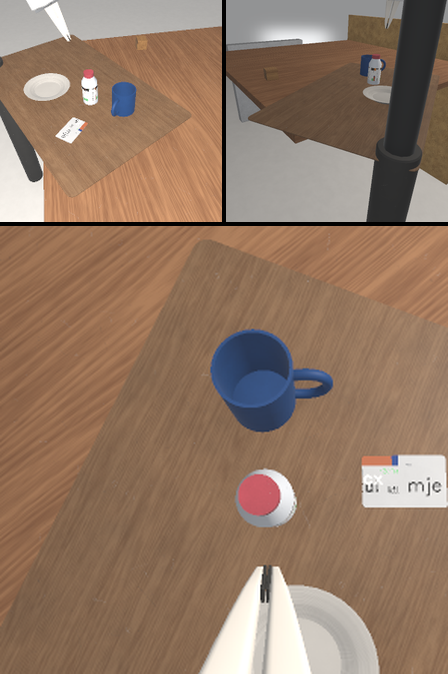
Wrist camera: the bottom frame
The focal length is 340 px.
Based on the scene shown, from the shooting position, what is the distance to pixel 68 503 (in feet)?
1.30

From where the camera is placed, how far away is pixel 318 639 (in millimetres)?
299

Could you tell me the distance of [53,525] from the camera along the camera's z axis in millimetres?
396

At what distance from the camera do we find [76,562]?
0.38m

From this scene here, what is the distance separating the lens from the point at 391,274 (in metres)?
0.37

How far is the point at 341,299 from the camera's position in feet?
1.22

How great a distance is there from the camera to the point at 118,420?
40.5 cm

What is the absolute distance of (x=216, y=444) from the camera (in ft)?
1.22

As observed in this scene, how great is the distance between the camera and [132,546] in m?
0.37
